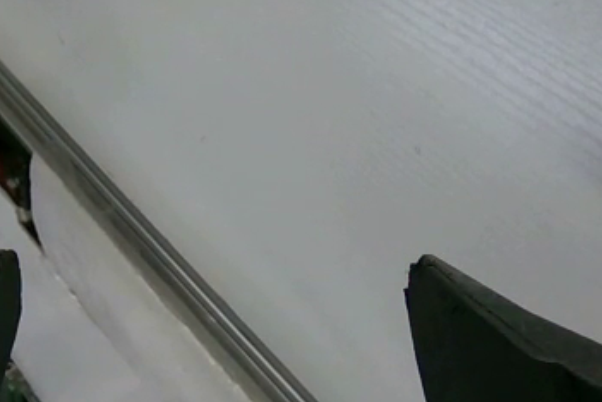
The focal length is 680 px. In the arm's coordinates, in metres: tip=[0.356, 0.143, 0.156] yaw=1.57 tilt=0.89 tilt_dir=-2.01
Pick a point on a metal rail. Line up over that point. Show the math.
Metal rail: pixel (191, 291)
Where the gripper would land: (532, 98)
Error right in the picture ≈ -0.210 m
Error up in the picture ≈ -0.217 m
Picture right, in the arm's axes = (cos(yaw), sin(yaw)) = (cos(1.57), sin(1.57)) = (0.001, 1.000)
Picture up, in the arm's axes = (-sin(yaw), cos(yaw)) = (-1.000, 0.001)
Move = error right · picture right + error up · picture up = -0.210 · (0.001, 1.000) + (-0.217) · (-1.000, 0.001) = (0.217, -0.210) m
New position = tip + move = (0.356, 0.143) + (0.217, -0.210) = (0.573, -0.067) m
Length of the move = √(0.217² + (-0.210)²) = 0.302 m
Lined up before moving (within 0.02 m)? 0.302 ≥ 0.02, so no
